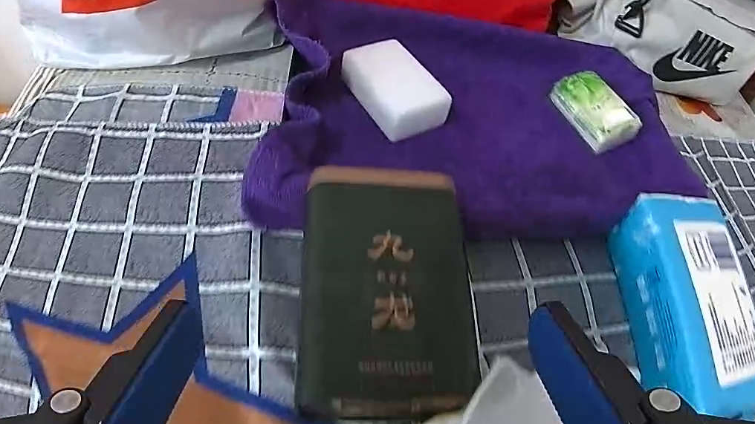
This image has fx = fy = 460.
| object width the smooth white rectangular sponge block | 2.2 inches. |
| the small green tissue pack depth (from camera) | 14.2 inches. |
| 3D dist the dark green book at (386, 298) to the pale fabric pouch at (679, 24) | 17.2 inches. |
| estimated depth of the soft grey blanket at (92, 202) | 10.6 inches. |
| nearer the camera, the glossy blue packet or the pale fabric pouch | The glossy blue packet. |
